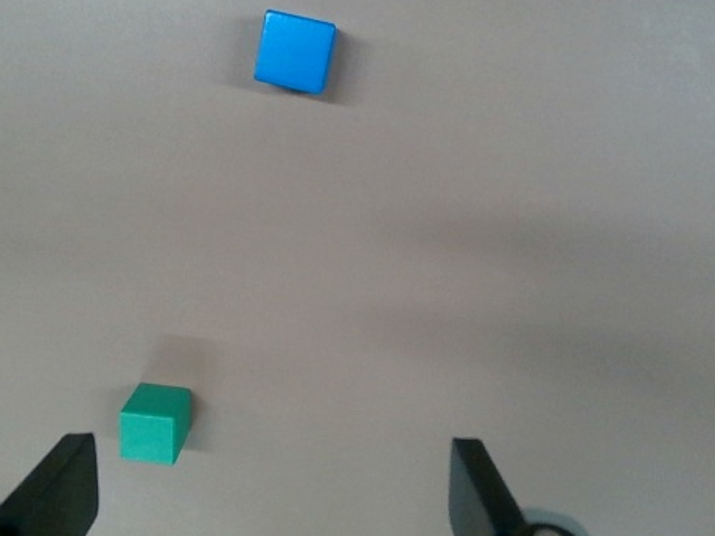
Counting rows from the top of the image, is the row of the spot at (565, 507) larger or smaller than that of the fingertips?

Larger.

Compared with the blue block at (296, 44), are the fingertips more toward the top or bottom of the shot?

Bottom.

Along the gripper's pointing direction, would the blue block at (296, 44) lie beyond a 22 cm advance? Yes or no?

Yes.

